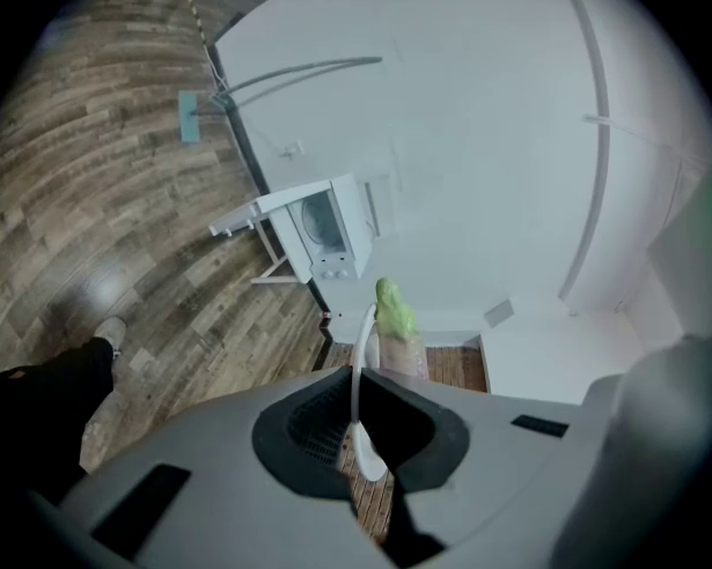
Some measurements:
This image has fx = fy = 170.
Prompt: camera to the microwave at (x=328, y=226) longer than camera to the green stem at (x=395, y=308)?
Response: yes

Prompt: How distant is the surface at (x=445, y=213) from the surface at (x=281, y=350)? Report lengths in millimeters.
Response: 1382 millimeters

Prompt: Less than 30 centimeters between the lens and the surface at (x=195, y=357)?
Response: no

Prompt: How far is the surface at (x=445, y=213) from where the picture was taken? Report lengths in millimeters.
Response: 839 millimeters

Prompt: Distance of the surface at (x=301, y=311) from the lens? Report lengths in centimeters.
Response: 141 centimeters

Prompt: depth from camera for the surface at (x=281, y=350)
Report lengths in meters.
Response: 1.18 meters

